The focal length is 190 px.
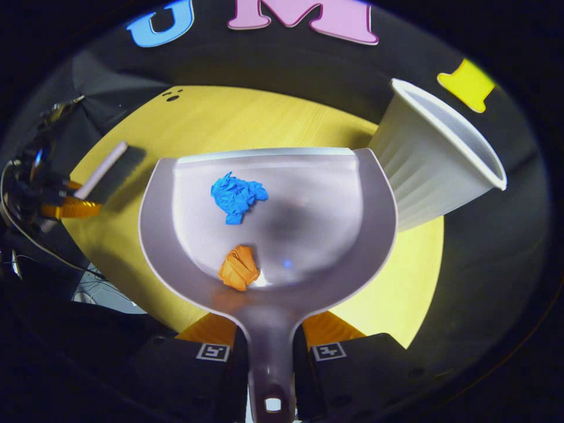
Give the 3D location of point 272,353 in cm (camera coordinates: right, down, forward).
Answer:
(-0.3, 7.9, 6.7)

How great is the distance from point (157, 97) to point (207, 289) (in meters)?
0.784

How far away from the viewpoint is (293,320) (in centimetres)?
9.1

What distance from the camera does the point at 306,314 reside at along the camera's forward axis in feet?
0.303

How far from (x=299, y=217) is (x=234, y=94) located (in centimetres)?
53.6

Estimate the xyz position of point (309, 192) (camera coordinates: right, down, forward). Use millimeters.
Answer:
(24, -18, 161)

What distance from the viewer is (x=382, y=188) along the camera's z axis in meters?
0.134

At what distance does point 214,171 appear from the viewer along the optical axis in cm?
16.5

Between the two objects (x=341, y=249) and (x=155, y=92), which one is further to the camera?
(x=155, y=92)

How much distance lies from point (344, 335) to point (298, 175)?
14.3 centimetres

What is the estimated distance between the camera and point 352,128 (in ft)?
1.364

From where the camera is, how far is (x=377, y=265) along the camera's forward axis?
0.100 m

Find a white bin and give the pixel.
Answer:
(437, 168)

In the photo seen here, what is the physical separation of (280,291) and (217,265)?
55 mm

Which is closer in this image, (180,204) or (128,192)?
(180,204)

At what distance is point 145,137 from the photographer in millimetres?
358

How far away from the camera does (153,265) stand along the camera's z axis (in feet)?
0.309

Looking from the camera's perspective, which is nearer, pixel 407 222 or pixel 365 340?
pixel 365 340
